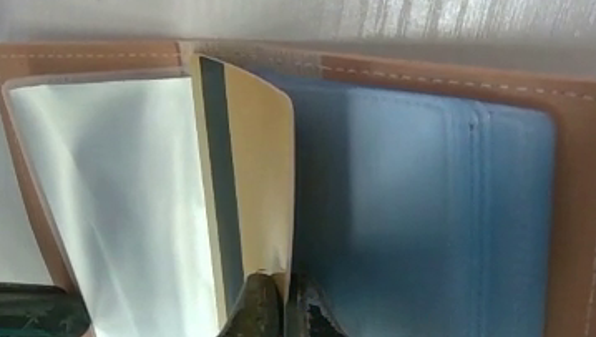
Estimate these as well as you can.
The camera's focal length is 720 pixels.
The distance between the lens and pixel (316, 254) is 16.0 cm.
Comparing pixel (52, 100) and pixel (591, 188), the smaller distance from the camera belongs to pixel (591, 188).
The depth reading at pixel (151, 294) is 19.4 cm.
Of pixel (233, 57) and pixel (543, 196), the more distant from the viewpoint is pixel (233, 57).
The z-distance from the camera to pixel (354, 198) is 15.1 cm.
